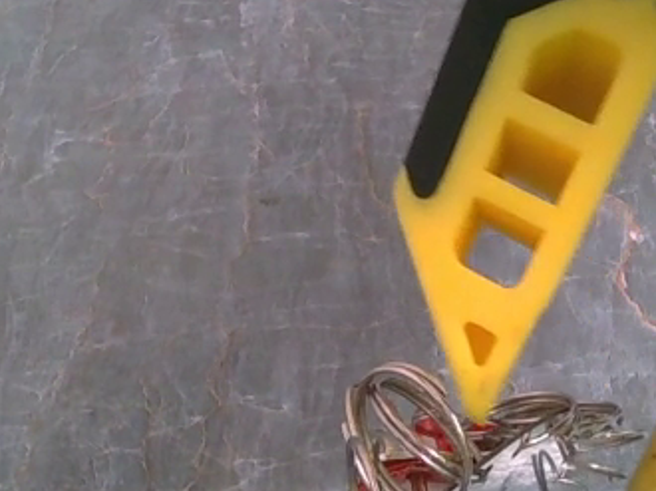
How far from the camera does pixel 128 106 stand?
14.92 inches

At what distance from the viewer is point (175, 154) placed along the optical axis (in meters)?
0.358

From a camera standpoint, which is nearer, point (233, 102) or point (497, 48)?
point (497, 48)

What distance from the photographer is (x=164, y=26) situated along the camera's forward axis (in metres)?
0.416

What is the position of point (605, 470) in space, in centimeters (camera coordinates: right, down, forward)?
(9.0, 7.3, 24.3)

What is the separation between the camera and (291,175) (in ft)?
1.141

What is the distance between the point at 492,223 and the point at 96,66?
1.079ft

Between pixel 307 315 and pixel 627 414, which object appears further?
pixel 307 315

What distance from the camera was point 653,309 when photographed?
0.296 metres

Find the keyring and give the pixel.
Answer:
(402, 430)

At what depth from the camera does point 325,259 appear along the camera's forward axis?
1.045 feet

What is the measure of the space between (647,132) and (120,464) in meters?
0.269

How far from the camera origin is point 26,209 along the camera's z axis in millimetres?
340

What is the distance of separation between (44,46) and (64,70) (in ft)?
0.077

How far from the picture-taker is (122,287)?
31.4 cm

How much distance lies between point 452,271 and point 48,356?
0.738 ft

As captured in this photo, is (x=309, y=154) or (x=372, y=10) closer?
(x=309, y=154)

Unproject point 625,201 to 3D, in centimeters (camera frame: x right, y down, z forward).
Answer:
(12.9, -1.9, 33.1)
